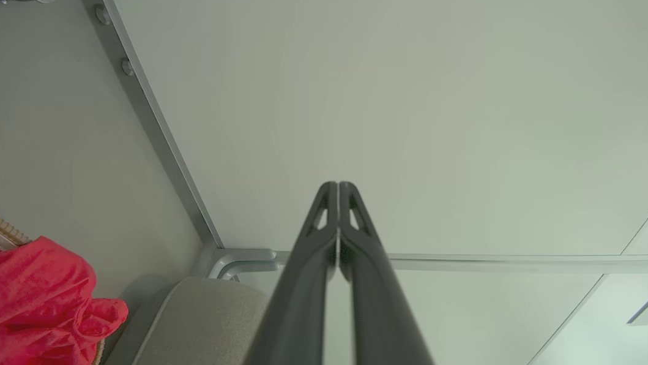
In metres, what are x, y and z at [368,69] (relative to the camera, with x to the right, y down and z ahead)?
(0.082, -0.208, 0.540)

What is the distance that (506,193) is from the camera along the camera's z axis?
26.84 inches

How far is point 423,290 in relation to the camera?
97.0 centimetres

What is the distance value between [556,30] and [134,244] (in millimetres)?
913

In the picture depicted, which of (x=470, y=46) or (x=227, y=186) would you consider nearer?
(x=470, y=46)

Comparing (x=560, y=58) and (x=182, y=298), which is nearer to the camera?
(x=560, y=58)

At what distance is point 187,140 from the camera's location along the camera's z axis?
69.1 centimetres

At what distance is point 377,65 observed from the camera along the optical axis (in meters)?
0.53

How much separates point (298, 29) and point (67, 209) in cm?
51.3

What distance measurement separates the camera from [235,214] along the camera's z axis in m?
0.84

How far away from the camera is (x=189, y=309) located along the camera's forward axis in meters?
0.59

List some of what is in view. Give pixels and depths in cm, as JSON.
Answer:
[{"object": "red garment", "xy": [10, 313], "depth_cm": 29.1}]

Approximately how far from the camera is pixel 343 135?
639 millimetres

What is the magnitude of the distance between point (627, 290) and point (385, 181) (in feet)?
2.78

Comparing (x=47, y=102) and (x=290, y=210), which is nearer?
(x=47, y=102)

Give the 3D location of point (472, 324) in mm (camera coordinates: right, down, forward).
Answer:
(539, 515, 1071)

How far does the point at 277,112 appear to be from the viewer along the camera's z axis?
0.62m

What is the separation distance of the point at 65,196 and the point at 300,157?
17.45 inches
